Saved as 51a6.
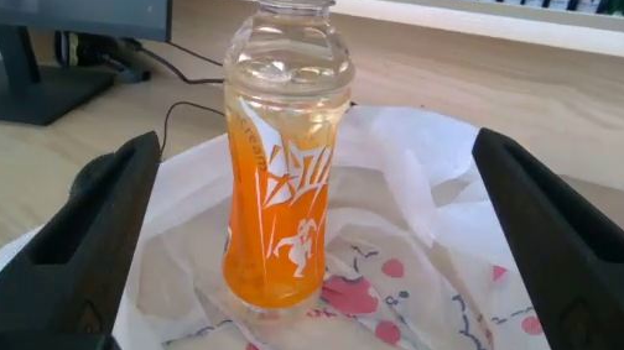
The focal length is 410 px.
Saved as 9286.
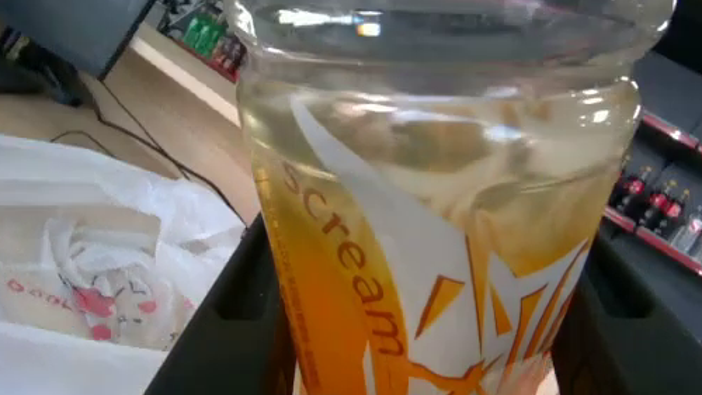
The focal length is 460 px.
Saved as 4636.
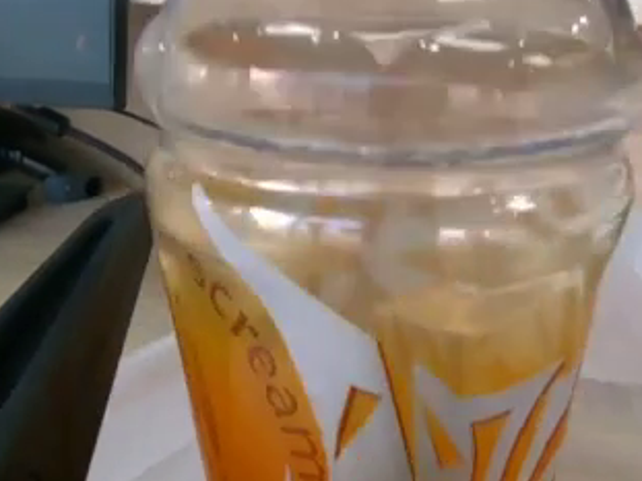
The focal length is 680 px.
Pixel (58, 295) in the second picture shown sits forty-one centimetres from the camera.
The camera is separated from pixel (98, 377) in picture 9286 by thirty-one centimetres.
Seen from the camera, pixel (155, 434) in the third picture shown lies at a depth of twenty-nine centimetres.
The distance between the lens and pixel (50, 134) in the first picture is forty-six centimetres.
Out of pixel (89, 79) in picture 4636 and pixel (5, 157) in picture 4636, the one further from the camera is pixel (5, 157) in picture 4636.
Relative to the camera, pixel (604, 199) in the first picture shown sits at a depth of forty-five centimetres.
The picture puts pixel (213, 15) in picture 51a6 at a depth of fifty-seven centimetres.
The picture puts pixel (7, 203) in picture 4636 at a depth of fifty centimetres.
